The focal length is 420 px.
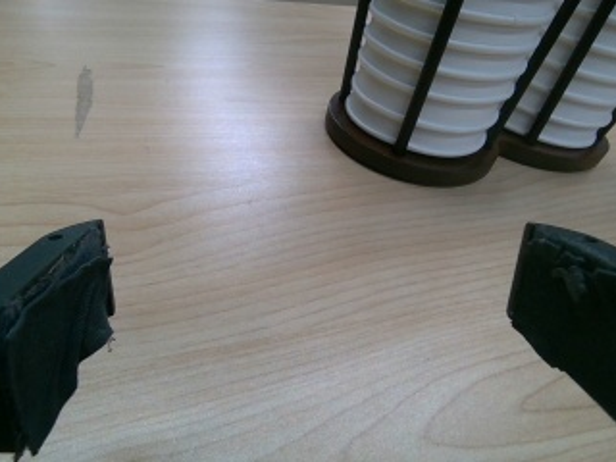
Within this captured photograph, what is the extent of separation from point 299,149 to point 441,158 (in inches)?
3.14

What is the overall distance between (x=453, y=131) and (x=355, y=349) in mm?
135

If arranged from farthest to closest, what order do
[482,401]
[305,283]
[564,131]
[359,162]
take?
[564,131] > [359,162] > [305,283] > [482,401]

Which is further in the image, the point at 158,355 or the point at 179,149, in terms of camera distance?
the point at 179,149

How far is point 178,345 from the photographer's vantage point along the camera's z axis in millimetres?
136

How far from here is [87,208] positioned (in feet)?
0.57

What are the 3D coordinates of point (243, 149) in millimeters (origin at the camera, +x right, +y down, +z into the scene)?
(-37, -46, 233)

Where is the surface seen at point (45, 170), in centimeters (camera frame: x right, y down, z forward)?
(-12.6, -2.9, 18.8)

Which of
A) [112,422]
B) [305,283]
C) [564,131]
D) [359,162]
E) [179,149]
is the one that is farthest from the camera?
[564,131]

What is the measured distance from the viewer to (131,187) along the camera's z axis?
0.626 ft

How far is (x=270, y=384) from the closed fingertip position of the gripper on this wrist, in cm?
4.7

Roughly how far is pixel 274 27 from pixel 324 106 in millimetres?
164

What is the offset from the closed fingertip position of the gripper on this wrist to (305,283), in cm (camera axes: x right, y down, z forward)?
(0.0, 1.4, 5.5)

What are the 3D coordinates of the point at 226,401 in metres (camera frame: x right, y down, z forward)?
(-0.025, 0.052, 0.126)

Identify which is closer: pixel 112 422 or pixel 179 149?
pixel 112 422

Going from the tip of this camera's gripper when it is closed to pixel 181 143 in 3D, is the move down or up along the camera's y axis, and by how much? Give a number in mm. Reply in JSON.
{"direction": "up", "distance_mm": 56}

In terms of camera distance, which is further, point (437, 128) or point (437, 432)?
point (437, 128)

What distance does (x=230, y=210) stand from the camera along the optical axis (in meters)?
0.19

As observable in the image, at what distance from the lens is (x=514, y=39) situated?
202 mm

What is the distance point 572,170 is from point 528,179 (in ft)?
0.13

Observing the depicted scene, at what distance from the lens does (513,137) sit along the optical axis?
0.28 meters

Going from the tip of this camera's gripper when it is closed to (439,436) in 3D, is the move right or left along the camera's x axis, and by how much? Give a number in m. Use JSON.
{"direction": "right", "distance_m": 0.042}

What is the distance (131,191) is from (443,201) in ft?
0.53

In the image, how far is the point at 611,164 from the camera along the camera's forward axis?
307 mm

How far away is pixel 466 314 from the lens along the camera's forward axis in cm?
17.4

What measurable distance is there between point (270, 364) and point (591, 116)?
0.829 feet

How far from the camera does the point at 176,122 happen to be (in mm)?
242
